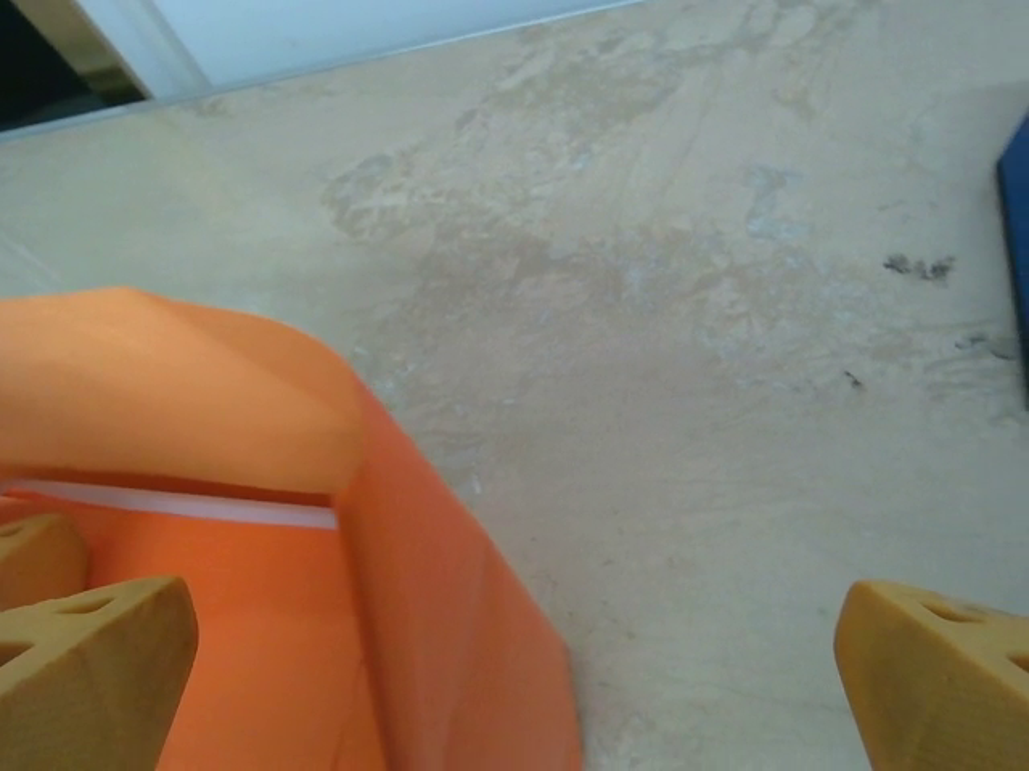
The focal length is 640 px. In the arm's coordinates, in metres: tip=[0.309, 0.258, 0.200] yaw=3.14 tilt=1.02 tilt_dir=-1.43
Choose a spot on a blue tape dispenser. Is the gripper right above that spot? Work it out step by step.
Blue tape dispenser: at (1016, 241)
Going straight down, the gripper lands at: (626, 702)
Gap right in the picture ≈ 0.201 m
Gap up in the picture ≈ 0.191 m
Picture right, in the arm's axes = (cos(yaw), sin(yaw)) = (cos(3.14), sin(3.14)) = (-1.000, 0.002)
Picture up, in the arm's axes = (-sin(yaw), cos(yaw)) = (-0.002, -1.000)
Move = gap right * picture right + gap up * picture up = 0.201 * (-1.000, 0.002) + 0.191 * (-0.002, -1.000) = (-0.201, -0.191) m
Goal = tip + move = (0.309, 0.258) + (-0.201, -0.191) = (0.108, 0.067) m
Distance to move = sqrt((-0.201)^2 + (-0.191)^2) = 0.277 m
Lined up (within 0.02 m)? 0.277 >= 0.02, so no
